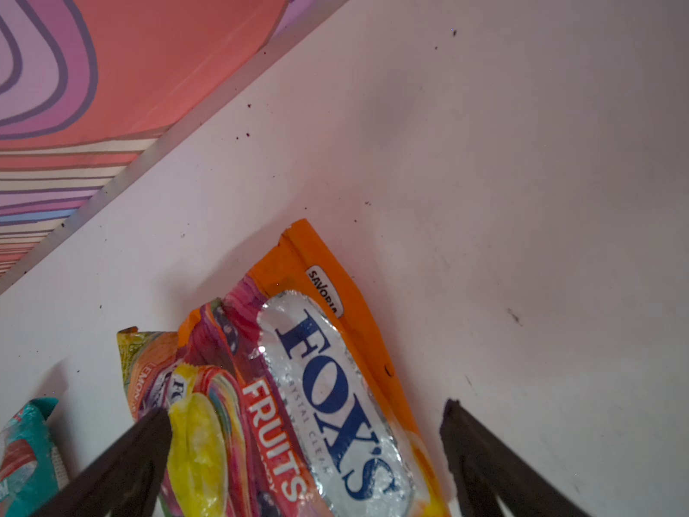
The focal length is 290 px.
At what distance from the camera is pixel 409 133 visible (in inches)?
6.05

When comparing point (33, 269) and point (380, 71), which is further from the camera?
point (33, 269)

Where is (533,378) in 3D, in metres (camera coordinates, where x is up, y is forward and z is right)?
(-0.046, 0.132, 0.076)

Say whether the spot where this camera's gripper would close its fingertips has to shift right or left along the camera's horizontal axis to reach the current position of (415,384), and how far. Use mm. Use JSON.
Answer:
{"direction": "right", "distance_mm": 48}

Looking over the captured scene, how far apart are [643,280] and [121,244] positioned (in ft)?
0.98

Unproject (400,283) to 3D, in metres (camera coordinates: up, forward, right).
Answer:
(-0.012, 0.149, 0.026)

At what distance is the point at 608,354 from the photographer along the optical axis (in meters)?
0.13

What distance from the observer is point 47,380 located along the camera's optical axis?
0.707 feet

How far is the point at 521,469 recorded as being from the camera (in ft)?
0.23

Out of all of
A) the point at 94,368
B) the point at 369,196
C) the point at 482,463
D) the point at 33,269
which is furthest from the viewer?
the point at 33,269

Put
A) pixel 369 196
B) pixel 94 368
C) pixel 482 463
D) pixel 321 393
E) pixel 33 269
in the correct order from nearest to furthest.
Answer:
pixel 482 463 < pixel 321 393 < pixel 369 196 < pixel 94 368 < pixel 33 269

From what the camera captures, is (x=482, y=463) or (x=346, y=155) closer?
(x=482, y=463)

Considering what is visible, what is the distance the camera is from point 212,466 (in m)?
0.12

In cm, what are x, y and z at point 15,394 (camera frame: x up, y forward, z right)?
(-12.0, 22.6, -30.7)

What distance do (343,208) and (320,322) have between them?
63mm

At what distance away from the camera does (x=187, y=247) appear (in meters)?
0.19

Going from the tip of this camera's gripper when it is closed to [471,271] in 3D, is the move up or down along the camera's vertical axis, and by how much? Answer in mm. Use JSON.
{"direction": "up", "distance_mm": 45}

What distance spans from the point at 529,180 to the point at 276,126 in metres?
0.14

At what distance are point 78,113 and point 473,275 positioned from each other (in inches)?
10.71

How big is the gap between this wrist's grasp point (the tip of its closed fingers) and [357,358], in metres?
0.04

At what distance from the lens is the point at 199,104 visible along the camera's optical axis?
0.21m

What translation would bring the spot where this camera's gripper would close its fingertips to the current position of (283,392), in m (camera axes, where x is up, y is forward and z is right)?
(-0.003, 0.028, -0.011)

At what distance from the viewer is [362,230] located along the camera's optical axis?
156 mm

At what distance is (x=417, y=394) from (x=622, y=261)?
0.308 ft

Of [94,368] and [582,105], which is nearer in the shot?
[582,105]

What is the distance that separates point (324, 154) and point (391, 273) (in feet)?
0.24

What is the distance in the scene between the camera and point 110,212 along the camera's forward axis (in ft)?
0.69
